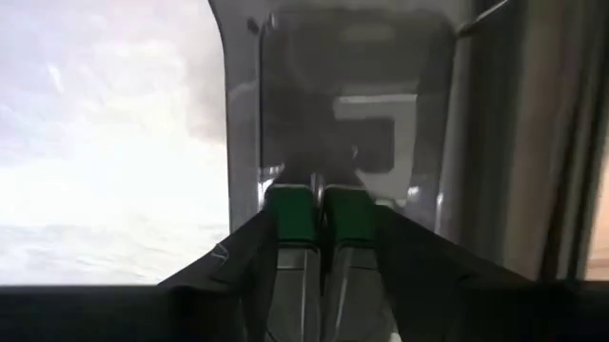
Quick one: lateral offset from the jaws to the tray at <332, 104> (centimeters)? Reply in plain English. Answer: Approximately 0.9 cm to the right.
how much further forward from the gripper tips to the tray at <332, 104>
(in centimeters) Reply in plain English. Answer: The tray at <332, 104>: 10.9 cm.
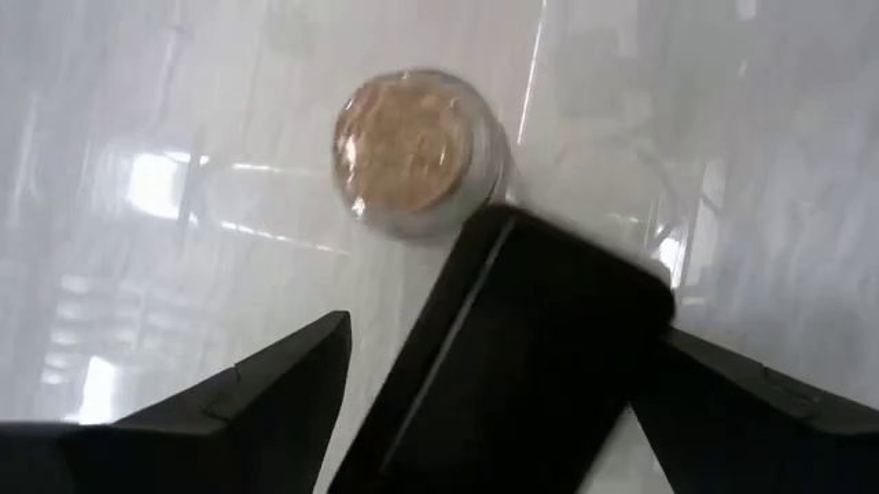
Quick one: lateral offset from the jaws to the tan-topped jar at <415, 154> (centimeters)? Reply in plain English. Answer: Approximately 1.6 cm to the left.
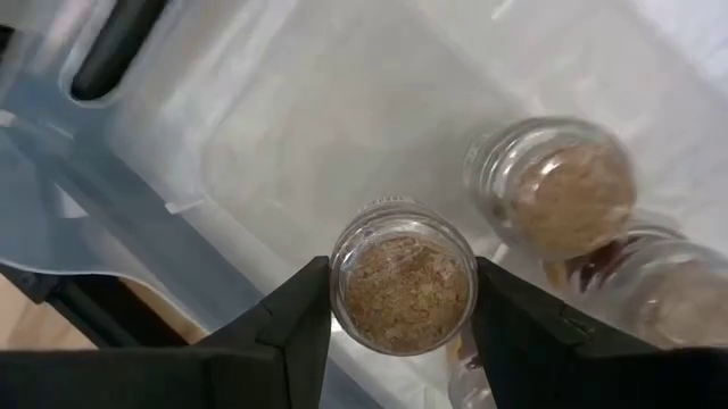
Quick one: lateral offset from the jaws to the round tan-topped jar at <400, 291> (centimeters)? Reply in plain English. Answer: Approximately 0.2 cm to the left.
